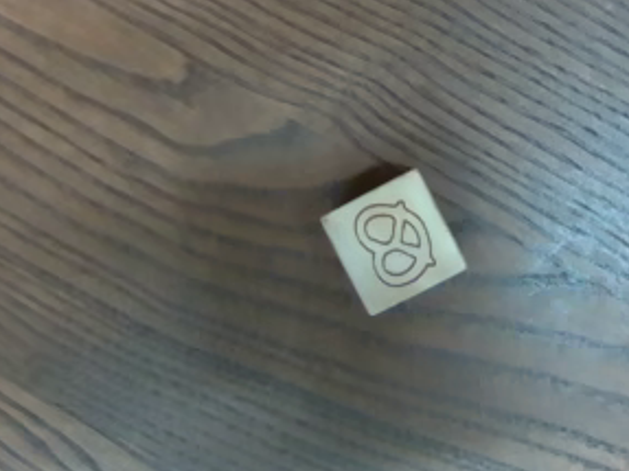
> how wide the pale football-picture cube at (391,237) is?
Close to 0.029 meters.
